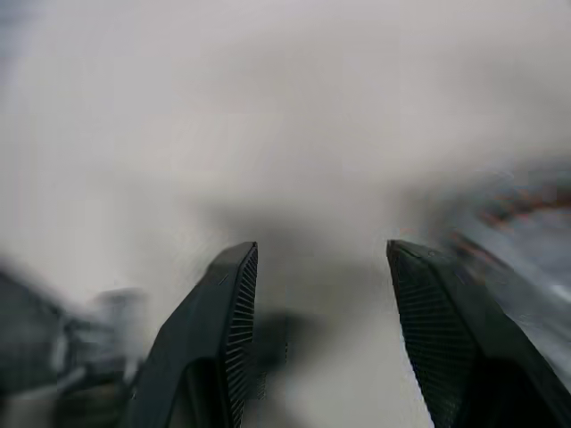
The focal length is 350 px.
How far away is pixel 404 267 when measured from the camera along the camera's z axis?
3.53 inches

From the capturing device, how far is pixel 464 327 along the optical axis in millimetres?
62

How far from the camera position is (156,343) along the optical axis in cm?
6.3

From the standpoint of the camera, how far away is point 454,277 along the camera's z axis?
0.234 ft

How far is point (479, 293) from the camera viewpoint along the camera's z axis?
0.221ft

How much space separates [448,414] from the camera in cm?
6.7

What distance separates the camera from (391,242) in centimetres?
10.5

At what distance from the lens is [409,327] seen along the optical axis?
0.286 ft

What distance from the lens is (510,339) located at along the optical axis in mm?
60
